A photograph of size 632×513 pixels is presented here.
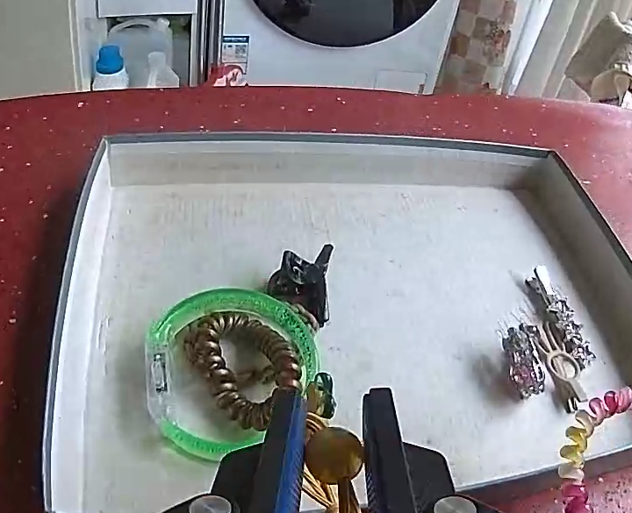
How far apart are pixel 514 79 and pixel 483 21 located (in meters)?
0.22

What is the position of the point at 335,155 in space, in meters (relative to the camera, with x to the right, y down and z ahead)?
(0.012, -0.060, 0.316)

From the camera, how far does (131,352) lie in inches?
9.06

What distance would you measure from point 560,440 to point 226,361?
0.16 m

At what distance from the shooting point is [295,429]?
0.10 metres

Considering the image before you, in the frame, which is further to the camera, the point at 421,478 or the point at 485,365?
the point at 485,365

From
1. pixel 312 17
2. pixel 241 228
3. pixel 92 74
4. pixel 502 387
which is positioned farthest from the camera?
pixel 312 17

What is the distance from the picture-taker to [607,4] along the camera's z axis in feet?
3.28

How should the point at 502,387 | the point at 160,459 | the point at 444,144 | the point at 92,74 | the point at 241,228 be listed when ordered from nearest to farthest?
the point at 160,459 < the point at 502,387 < the point at 241,228 < the point at 444,144 < the point at 92,74

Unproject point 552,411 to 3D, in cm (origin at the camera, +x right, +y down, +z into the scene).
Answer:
(11.2, 7.4, 23.3)

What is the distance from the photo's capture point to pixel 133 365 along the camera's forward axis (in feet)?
0.74

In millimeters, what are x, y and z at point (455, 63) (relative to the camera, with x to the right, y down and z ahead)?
(377, -529, 1380)

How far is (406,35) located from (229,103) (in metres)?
0.99

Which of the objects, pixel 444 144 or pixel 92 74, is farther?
pixel 92 74

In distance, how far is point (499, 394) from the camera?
237mm

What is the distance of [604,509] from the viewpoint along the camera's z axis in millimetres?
201

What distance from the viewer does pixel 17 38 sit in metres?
0.77

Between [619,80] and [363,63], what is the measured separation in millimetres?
657

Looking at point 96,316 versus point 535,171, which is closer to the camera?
point 96,316

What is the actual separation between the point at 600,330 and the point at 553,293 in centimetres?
3.7

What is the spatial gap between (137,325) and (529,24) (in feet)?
4.75

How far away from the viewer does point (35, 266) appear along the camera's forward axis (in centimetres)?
26.0

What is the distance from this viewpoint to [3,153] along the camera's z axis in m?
0.32
